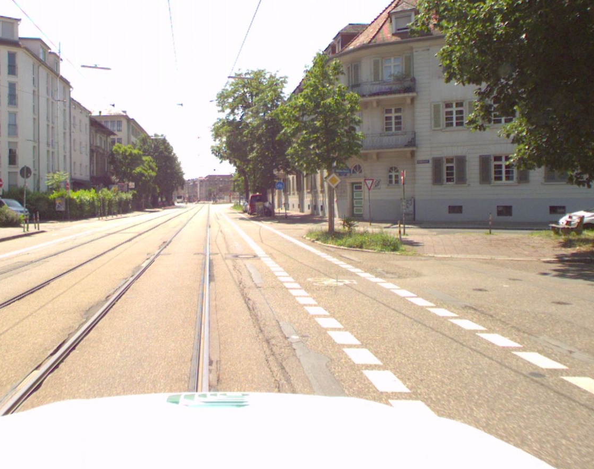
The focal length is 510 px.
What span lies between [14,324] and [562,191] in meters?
31.2

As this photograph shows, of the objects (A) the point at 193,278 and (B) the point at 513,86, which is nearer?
(A) the point at 193,278

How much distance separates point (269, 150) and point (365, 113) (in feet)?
25.7

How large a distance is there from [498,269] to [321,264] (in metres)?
3.74

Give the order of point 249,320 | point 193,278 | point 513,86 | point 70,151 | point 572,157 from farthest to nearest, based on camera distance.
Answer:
point 70,151 → point 572,157 → point 513,86 → point 193,278 → point 249,320

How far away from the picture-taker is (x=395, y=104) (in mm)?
33725

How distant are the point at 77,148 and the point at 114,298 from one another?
59774mm

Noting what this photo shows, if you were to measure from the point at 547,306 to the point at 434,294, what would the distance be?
1525 mm

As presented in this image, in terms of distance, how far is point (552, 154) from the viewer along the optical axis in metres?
17.1

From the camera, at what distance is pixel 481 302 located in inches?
336

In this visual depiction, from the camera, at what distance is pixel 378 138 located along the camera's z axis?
1344 inches

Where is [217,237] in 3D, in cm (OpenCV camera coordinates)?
(-324, 14, 2017)

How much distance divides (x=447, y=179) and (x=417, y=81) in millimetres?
6242

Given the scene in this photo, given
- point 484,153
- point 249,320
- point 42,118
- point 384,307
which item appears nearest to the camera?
point 249,320

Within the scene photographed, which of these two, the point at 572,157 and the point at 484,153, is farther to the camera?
the point at 484,153

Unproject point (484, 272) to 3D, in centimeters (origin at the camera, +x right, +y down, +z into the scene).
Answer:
(369, 74, 1155)

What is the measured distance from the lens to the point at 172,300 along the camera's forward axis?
25.6 ft

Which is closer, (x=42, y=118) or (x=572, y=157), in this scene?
(x=572, y=157)

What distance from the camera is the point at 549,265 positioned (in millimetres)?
13208

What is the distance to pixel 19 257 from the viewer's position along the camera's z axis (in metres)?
13.5

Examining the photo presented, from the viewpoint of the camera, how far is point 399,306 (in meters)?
7.99

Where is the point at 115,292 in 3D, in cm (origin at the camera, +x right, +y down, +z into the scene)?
(-313, 99, 842)

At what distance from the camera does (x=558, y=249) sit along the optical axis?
15989 millimetres
